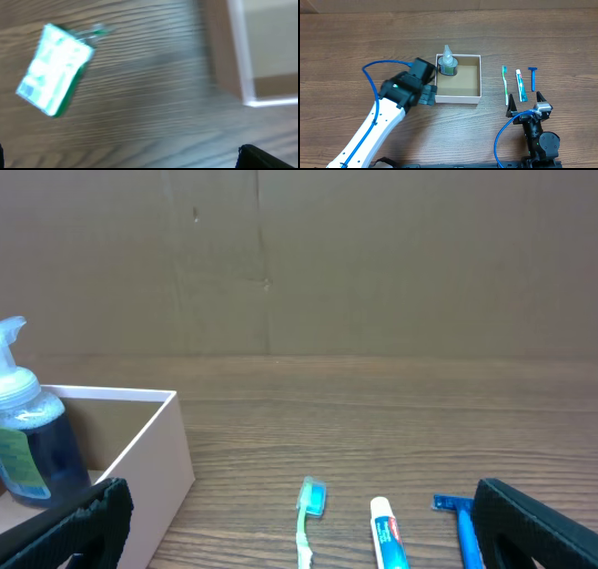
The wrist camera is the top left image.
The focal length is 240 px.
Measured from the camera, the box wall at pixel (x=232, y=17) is 154 millimetres away.
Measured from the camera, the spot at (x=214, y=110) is 263 millimetres away.
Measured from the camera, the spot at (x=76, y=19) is 262 millimetres away.
